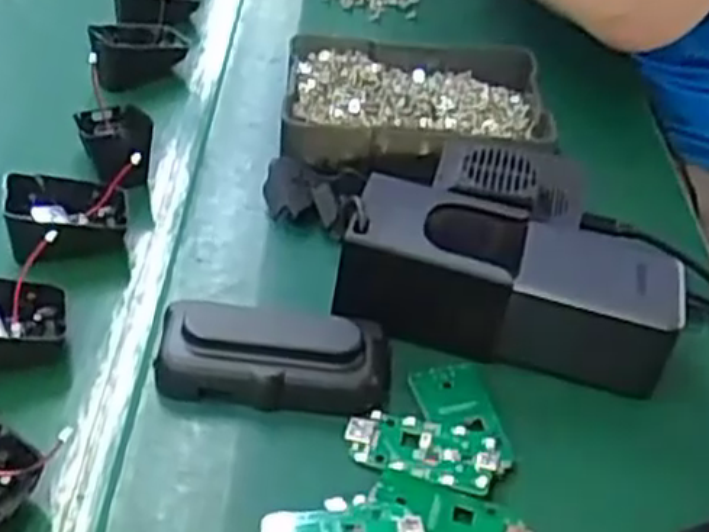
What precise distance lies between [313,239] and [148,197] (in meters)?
0.124

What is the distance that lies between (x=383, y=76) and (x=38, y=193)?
240mm

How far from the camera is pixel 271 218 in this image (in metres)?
0.554

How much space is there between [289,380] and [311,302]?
0.057 m

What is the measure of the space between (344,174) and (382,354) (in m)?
0.135

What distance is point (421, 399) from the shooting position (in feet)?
1.481

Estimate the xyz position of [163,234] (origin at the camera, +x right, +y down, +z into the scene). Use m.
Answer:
(-0.113, -0.019, 0.552)

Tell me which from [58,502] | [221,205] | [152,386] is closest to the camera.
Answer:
[58,502]

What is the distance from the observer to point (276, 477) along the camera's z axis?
415 millimetres

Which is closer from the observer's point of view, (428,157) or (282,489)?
(282,489)

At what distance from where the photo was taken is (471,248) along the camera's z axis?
461 mm

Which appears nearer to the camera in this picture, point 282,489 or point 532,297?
point 282,489

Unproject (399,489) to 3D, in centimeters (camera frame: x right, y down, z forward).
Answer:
(1.7, 9.3, 41.1)

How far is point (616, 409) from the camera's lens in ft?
1.548

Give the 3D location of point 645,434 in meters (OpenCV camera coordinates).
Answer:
(0.133, 0.077, 0.469)

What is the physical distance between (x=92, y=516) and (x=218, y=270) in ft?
0.526

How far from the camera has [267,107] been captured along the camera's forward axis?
0.644 meters

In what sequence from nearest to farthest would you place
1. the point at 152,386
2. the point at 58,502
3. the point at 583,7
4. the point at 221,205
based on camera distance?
the point at 58,502 → the point at 152,386 → the point at 221,205 → the point at 583,7

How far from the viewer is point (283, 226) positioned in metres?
0.543

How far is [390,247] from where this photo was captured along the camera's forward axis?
456 mm

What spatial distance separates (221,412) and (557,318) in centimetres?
16.1

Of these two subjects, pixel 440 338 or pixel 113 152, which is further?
pixel 113 152

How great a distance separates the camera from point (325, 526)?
388mm
